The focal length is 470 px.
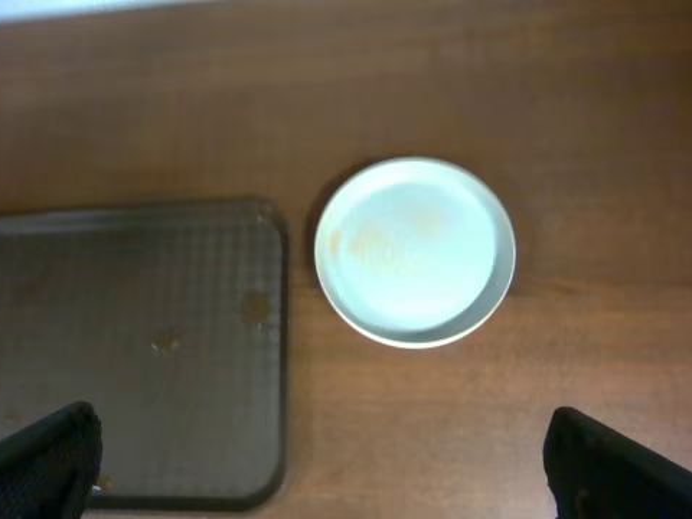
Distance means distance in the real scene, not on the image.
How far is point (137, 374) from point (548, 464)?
443 millimetres

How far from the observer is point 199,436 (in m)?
0.433

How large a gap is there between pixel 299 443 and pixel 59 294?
0.997ft

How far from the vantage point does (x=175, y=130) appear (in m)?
0.552

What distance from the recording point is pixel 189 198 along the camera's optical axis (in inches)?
20.45

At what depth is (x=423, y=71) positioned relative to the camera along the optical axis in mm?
556

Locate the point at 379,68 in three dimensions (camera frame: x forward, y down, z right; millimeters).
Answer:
(561, -229, 40)

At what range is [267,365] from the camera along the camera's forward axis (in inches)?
17.77

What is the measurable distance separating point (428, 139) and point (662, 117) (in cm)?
24.7

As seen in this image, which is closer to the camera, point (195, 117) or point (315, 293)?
point (315, 293)

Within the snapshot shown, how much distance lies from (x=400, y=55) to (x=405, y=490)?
0.474m

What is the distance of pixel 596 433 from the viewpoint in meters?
0.082

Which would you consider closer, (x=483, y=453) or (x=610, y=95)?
(x=483, y=453)

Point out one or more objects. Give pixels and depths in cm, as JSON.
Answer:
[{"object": "tray", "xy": [92, 346], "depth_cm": 46.8}, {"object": "plate", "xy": [415, 251], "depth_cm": 47.6}]

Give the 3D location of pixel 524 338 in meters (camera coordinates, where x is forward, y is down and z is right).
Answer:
(0.447, 0.074, 0.166)

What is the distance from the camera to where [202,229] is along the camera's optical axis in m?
0.503

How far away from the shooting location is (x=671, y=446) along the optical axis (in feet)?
1.349
